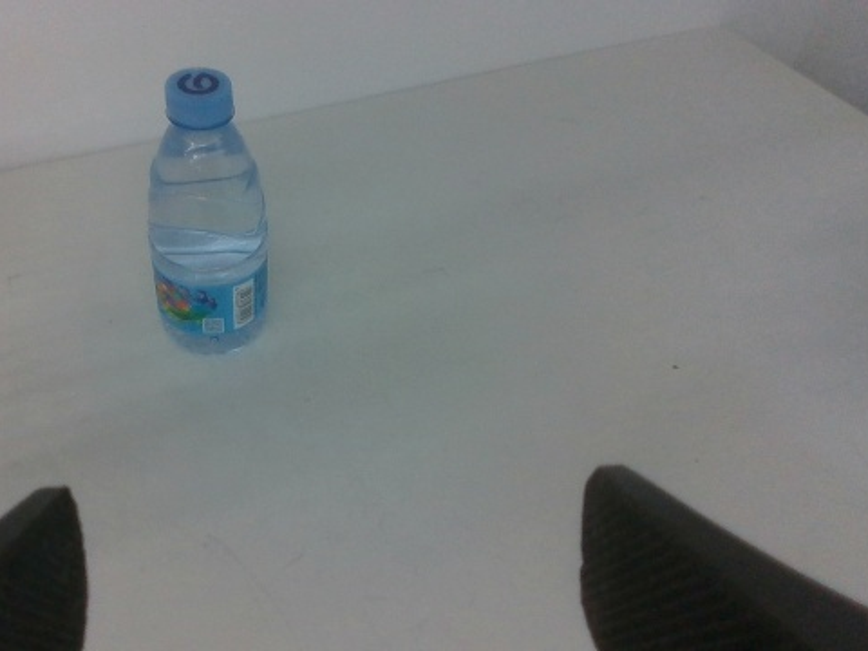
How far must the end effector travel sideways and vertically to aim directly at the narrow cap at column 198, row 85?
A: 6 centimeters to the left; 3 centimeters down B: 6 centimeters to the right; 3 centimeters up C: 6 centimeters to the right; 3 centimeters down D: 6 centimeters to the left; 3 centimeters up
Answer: D
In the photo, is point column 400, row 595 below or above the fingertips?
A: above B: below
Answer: B
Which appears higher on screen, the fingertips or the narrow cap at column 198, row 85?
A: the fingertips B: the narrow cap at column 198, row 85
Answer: B
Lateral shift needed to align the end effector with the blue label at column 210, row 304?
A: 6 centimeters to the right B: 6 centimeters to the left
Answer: B
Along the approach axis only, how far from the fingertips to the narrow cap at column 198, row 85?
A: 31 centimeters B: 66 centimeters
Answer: A
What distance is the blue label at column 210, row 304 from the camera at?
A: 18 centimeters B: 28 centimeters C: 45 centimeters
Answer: C
